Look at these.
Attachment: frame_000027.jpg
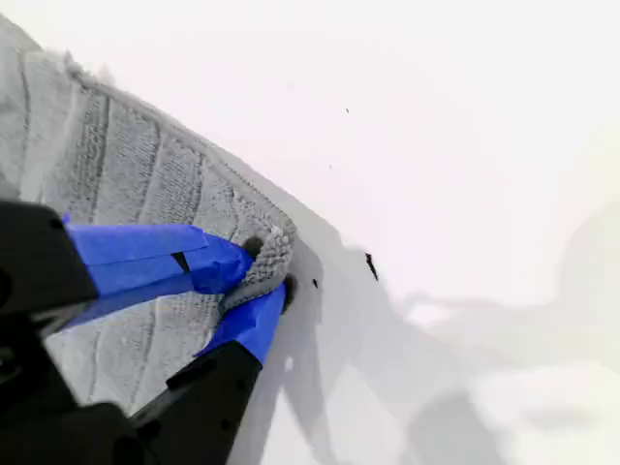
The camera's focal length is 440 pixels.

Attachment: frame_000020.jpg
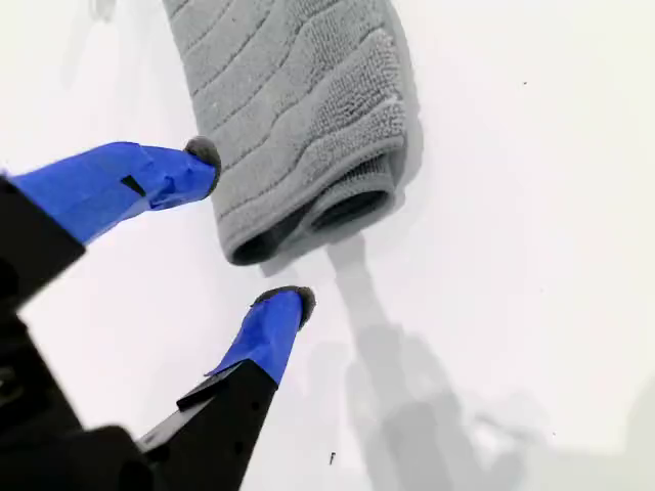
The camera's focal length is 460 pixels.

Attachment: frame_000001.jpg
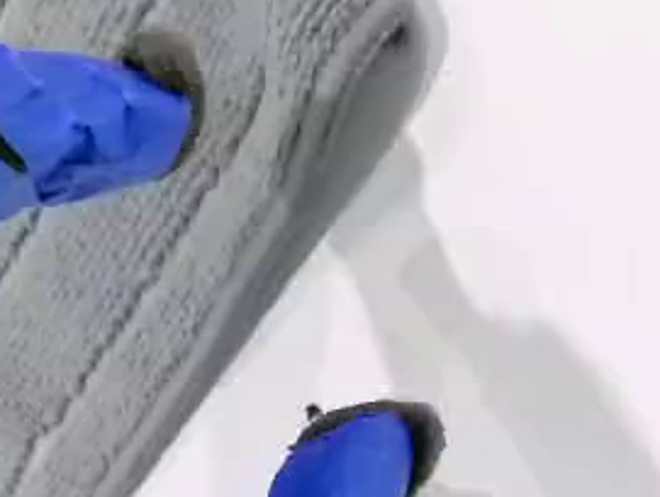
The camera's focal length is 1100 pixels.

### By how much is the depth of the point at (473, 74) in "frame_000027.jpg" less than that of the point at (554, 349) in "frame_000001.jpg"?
28 millimeters

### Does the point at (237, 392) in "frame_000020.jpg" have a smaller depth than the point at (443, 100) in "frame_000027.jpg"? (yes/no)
yes

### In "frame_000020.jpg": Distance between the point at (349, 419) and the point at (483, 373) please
roughly 57 millimeters

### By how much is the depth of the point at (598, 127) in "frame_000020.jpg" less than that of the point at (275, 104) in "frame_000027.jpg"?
30 millimeters

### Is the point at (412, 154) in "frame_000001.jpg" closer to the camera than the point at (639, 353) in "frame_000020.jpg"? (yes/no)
no

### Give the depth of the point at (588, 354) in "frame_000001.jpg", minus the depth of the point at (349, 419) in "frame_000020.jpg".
-26 millimeters

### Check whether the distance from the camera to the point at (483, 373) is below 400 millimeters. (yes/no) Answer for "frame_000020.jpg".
yes

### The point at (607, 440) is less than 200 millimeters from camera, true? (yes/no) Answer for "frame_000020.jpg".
yes

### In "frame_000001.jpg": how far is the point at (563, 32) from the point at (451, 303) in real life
roughly 42 millimeters

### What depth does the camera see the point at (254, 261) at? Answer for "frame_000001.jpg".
roughly 178 millimeters

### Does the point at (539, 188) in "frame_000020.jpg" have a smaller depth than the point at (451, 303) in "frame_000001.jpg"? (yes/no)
yes

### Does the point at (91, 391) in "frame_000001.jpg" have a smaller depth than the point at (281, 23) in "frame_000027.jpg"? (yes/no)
no

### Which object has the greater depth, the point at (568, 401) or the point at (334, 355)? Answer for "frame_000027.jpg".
the point at (334, 355)

